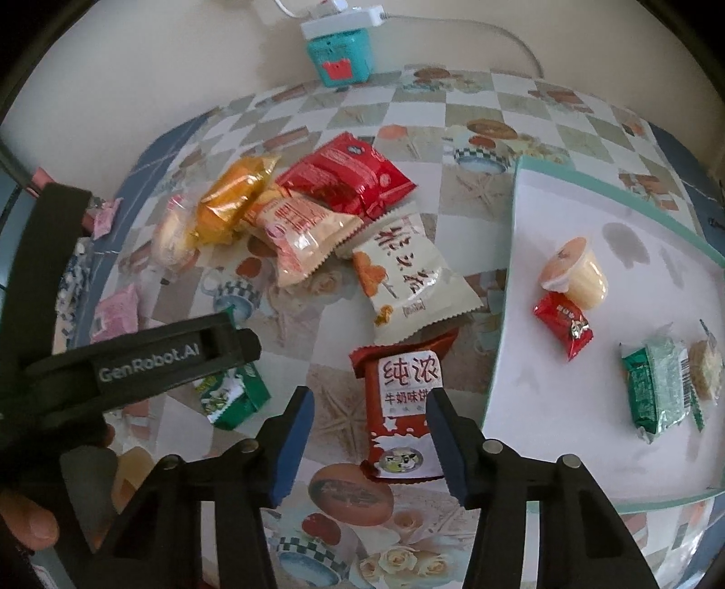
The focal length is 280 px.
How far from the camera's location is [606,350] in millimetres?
132

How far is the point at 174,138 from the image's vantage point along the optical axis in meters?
0.403

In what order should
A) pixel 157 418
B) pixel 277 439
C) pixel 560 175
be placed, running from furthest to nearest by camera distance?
pixel 157 418
pixel 560 175
pixel 277 439

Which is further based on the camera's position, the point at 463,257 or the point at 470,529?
the point at 463,257

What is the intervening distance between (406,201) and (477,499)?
199 millimetres

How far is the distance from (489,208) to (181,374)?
217mm

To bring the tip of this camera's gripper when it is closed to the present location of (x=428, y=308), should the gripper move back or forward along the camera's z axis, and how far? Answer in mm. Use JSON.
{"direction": "forward", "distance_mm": 24}

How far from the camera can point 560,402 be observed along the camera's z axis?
13.2cm

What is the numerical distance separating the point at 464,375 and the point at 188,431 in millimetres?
207

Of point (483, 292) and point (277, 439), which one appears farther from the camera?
point (483, 292)

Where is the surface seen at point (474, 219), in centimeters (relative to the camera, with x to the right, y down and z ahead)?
(7.8, -7.3, 18.5)

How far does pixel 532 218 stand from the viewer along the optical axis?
0.565 feet

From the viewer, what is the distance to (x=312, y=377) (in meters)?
0.172

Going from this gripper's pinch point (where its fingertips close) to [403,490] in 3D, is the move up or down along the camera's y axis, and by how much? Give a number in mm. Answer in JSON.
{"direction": "down", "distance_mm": 62}

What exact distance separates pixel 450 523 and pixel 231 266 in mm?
251

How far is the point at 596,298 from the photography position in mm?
125

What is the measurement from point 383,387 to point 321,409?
5.0cm

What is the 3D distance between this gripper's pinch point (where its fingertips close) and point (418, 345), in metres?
0.036

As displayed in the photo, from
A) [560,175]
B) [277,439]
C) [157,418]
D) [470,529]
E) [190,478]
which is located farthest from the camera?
[157,418]

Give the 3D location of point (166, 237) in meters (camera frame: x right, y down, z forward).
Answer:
(-0.189, -0.077, 0.204)

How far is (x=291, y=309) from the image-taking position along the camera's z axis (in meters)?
0.191

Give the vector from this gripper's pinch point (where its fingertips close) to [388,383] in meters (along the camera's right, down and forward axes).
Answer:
(0.009, -0.005, 0.008)

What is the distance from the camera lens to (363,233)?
18.4cm

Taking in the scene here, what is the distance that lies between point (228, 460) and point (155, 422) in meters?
0.196

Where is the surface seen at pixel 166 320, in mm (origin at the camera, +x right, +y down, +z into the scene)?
(-193, 0, 218)

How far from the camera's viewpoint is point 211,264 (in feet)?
0.737
